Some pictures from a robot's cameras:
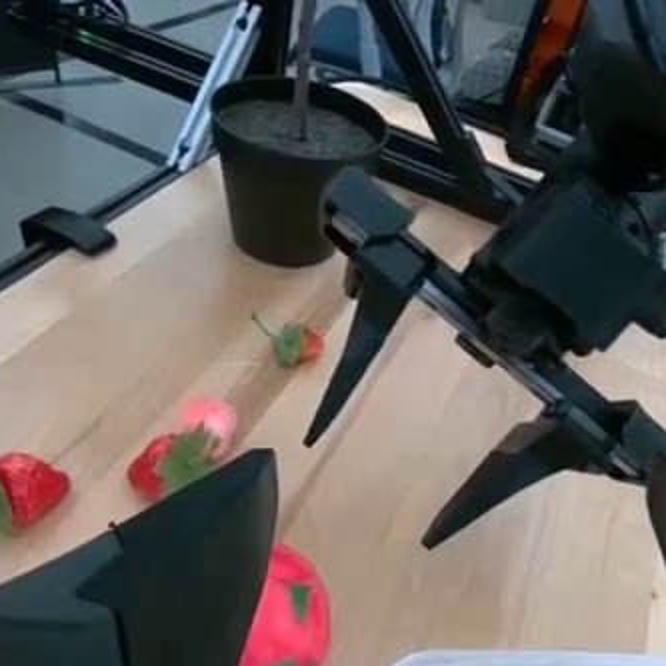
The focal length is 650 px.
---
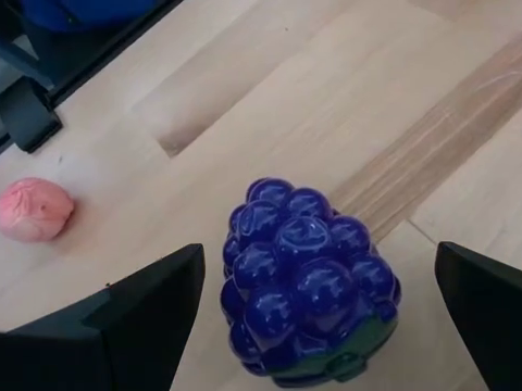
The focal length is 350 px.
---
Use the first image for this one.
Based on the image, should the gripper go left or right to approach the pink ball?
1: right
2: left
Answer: 2
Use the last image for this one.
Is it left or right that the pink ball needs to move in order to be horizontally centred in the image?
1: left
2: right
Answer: 2
